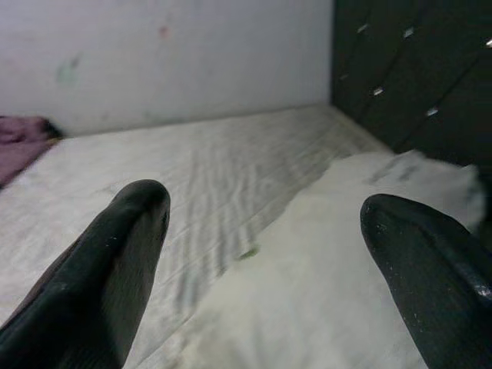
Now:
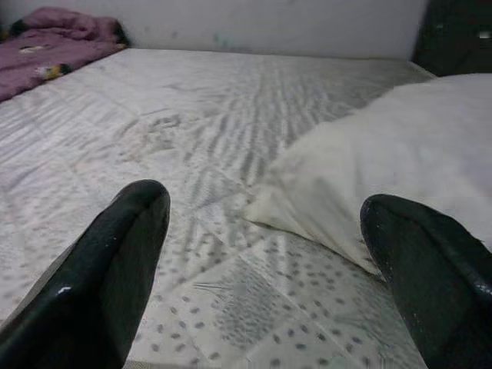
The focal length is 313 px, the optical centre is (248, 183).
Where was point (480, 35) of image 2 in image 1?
[374, 92]
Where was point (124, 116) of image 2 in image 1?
[60, 247]
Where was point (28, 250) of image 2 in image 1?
out of view
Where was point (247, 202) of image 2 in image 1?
[183, 345]
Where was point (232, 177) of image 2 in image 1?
[168, 312]
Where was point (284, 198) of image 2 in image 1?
[209, 349]
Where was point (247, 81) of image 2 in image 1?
[180, 165]
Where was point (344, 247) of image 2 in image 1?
out of view
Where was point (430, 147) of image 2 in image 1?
[310, 310]
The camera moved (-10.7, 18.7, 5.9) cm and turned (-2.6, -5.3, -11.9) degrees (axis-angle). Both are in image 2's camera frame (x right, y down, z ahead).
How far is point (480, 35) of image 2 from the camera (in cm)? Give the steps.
Same point in image 1: (374, 92)
Lens distortion: small
With the camera's turn undone = (374, 92) rotated by (2.6, 5.3, 11.9) degrees = (430, 105)
Disparity in y = 105 - 35 = 70 px
Pixels from centre = 105 - 183 = -78 px
Depth = (focal length * move down - pixels from centre * move ahead) / disparity = (313 * 18.7 - (-78) * 5.9) / 70 = (5853.1 - (-460.2)) / 70 = 6313.3 / 70 = 90.2 cm
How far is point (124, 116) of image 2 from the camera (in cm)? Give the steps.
Same point in image 1: (60, 247)
Lens distortion: small
With the camera's turn undone = (60, 247) rotated by (2.6, 5.3, 11.9) degrees = (91, 195)
Disparity in y = 195 - 116 = 79 px
Pixels from centre = 195 - 183 = 12 px
Depth = (focal length * move down - pixels from centre * move ahead) / disparity = (313 * 18.7 - 12 * 5.9) / 79 = (5853.1 - 70.8) / 79 = 5782.3 / 79 = 73.2 cm
